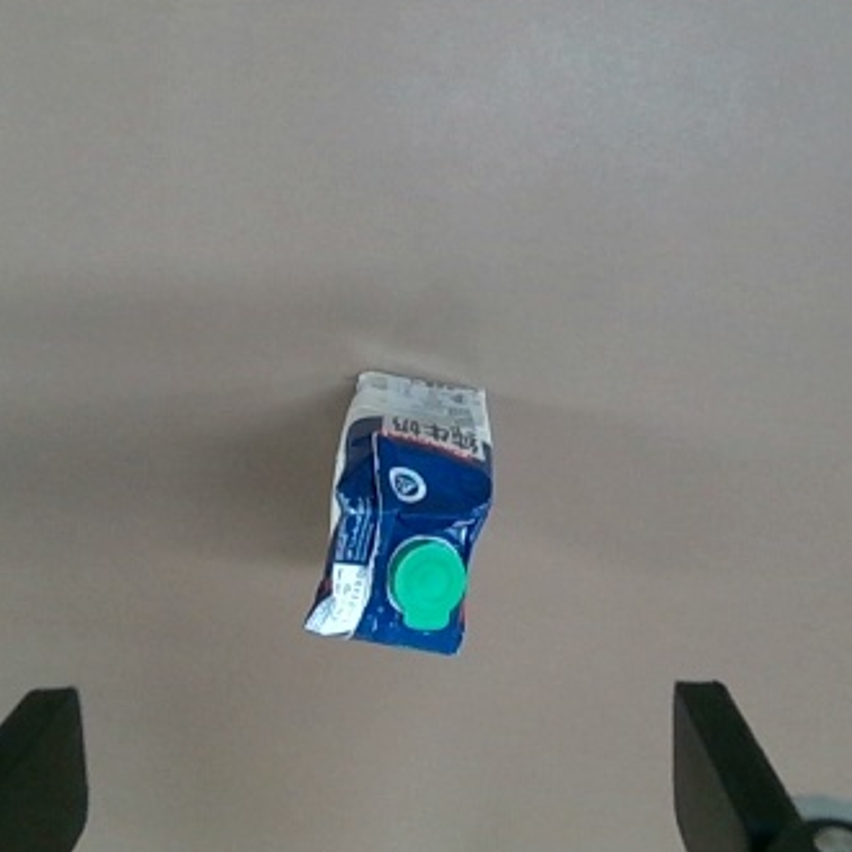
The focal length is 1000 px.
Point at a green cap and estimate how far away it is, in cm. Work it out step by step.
Location: (424, 577)
Edge pixels: (428, 538), (428, 631)
Size in the image = 631 - 538 = 93 px
True size ≈ 3.8 cm
Distance from the camera = focal length * true size / size in the image = 1000 * 3.8 / 93 = 40.9 cm
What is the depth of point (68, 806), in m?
0.14
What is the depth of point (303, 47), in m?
0.57
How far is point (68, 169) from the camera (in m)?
0.57
